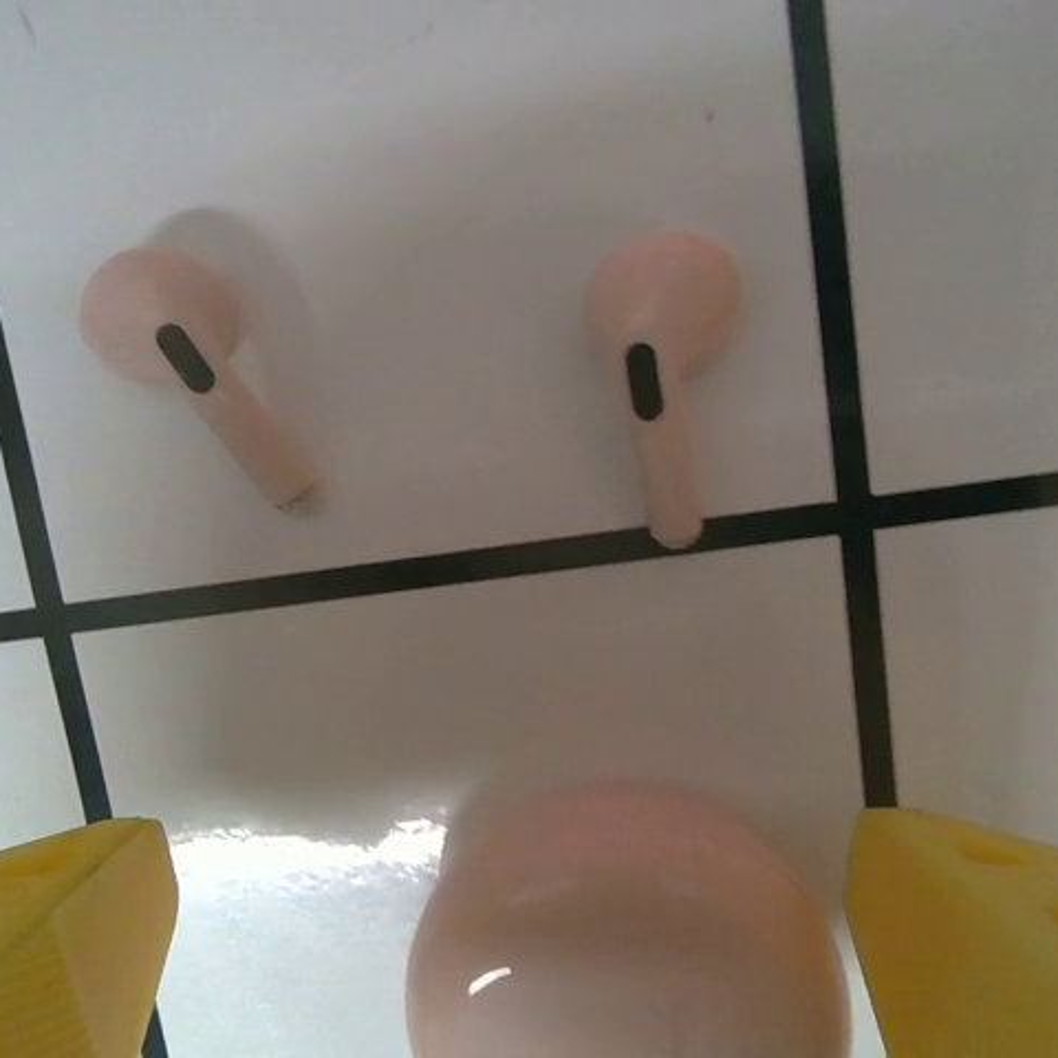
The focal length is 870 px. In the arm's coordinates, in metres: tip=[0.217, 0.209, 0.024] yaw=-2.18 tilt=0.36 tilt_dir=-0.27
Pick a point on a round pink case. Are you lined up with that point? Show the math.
Round pink case: at (622, 926)
Going straight down, the gripper lands at: (522, 798)
Offset right in the picture ≈ 0.012 m
Offset up in the picture ≈ -0.016 m
Picture right, in the arm's axes = (cos(yaw), sin(yaw)) = (cos(-2.18), sin(-2.18)) = (-0.572, -0.820)
Picture up, in the arm's axes = (-sin(yaw), cos(yaw)) = (0.820, -0.572)
Move = offset right · picture right + offset up · picture up = 0.012 · (-0.572, -0.820) + (-0.016) · (0.820, -0.572) = (-0.020, -0.001) m
New position = tip + move = (0.217, 0.209) + (-0.020, -0.001) = (0.197, 0.208) m
Distance to move = √((-0.020)² + (-0.001)²) = 0.02002 m
Lined up (within 0.02 m)? 0.02002 ≥ 0.02, so no
